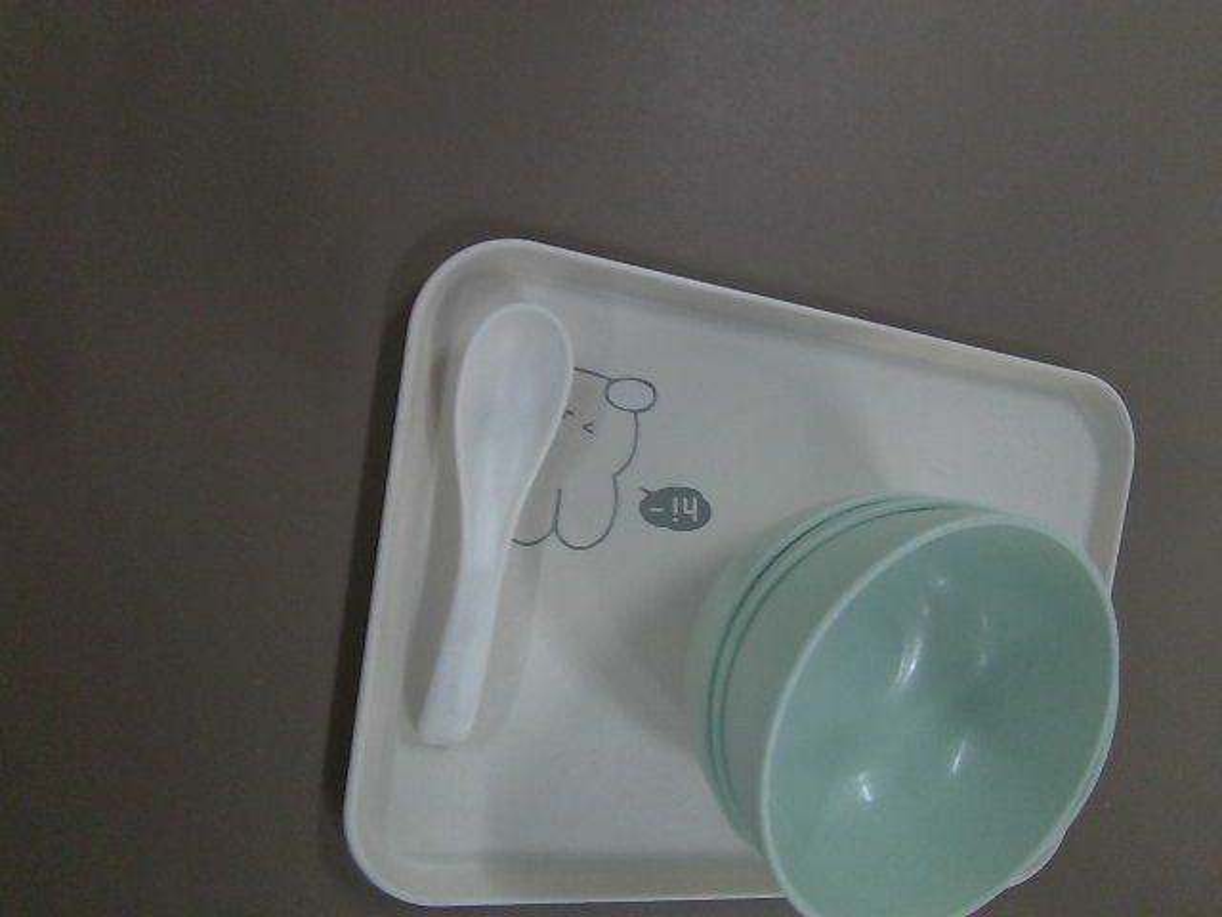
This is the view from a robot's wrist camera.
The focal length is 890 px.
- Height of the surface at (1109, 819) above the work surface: 0.0 centimetres
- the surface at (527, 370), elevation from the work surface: 1.9 centimetres
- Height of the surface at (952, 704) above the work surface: 3.7 centimetres
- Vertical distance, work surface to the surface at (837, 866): 5.2 centimetres
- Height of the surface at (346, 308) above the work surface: 0.0 centimetres
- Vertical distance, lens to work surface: 29.5 centimetres
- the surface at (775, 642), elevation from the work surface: 7.6 centimetres
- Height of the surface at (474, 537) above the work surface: 1.6 centimetres
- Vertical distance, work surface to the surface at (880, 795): 3.5 centimetres
